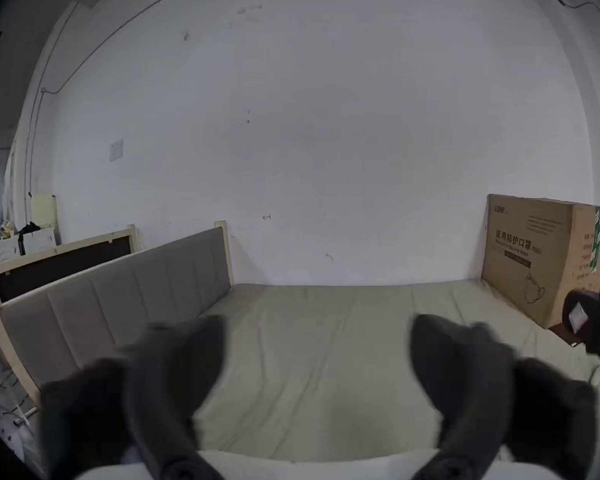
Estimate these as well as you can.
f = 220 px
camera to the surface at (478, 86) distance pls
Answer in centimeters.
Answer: About 72.6 cm.
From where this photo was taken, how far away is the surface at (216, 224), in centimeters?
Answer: About 119.8 cm.
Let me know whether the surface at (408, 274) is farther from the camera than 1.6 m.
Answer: No.
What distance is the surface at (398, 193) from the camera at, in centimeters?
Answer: About 99.5 cm.
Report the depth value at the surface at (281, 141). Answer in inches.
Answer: About 41.5 in.
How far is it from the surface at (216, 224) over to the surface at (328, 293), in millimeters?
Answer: About 727 mm.
